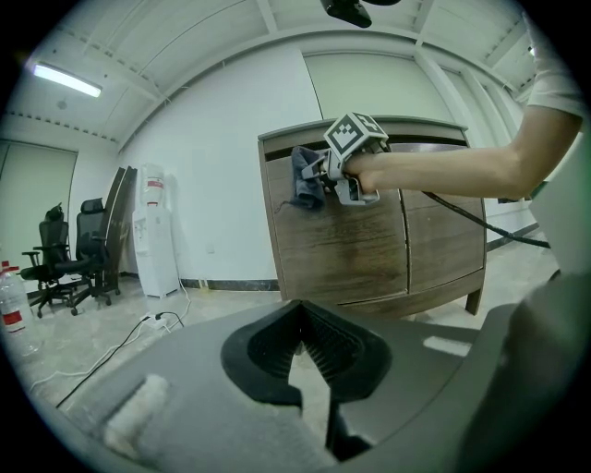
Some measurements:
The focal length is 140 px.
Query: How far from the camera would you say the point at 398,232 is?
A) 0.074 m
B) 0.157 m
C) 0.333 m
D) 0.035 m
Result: C
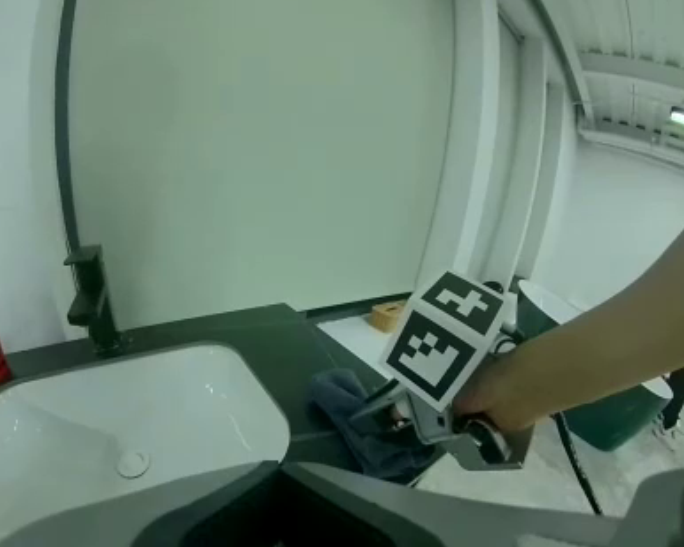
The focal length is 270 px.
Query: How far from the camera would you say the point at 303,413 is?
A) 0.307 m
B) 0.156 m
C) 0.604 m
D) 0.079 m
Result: A
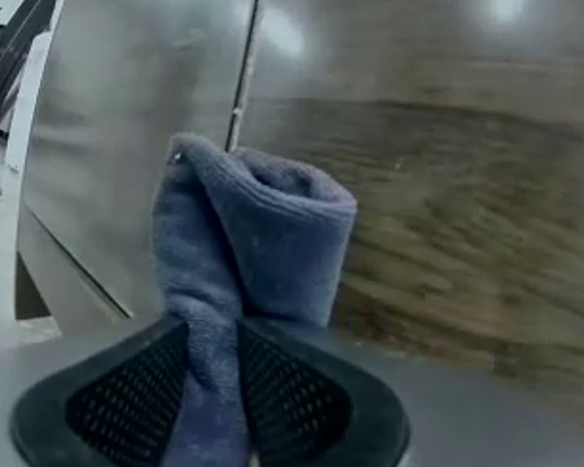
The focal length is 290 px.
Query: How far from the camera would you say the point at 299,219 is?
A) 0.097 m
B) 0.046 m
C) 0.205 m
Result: A
